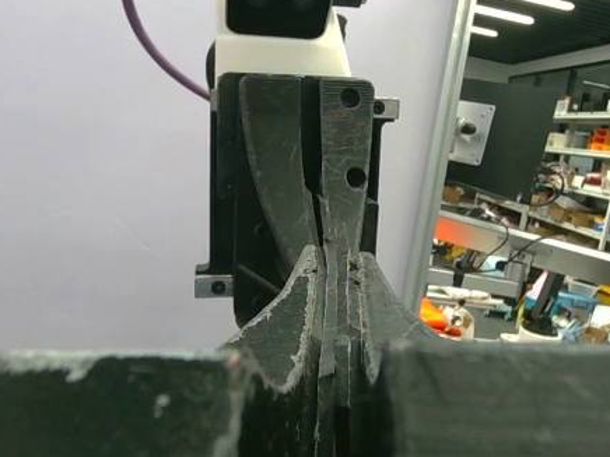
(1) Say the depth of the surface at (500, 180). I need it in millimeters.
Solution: The camera is separated from the surface at (500, 180) by 974 mm.
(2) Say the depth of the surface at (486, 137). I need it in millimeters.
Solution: The camera is separated from the surface at (486, 137) by 972 mm.
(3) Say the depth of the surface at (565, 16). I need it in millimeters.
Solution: The camera is separated from the surface at (565, 16) by 4819 mm.
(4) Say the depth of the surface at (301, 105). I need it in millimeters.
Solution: The camera is separated from the surface at (301, 105) by 216 mm.
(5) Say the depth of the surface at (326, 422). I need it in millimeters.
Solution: The camera is separated from the surface at (326, 422) by 85 mm.
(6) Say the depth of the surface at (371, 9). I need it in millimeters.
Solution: The camera is separated from the surface at (371, 9) by 808 mm.
